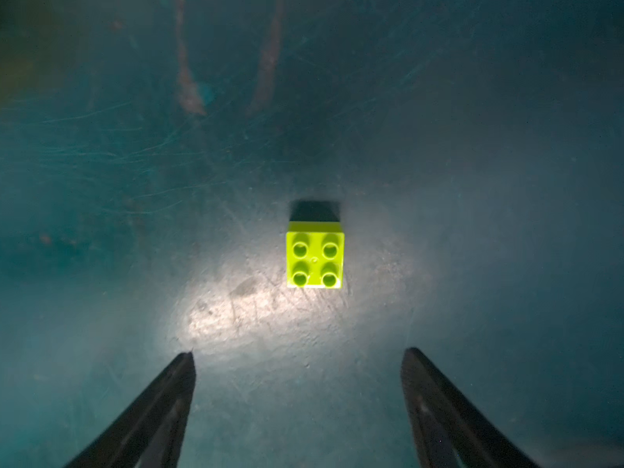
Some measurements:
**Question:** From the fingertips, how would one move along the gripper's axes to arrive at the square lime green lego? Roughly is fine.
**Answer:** The fingertips need to go 1 centimetre right, 2 centimetres up and 6 centimetres forward.

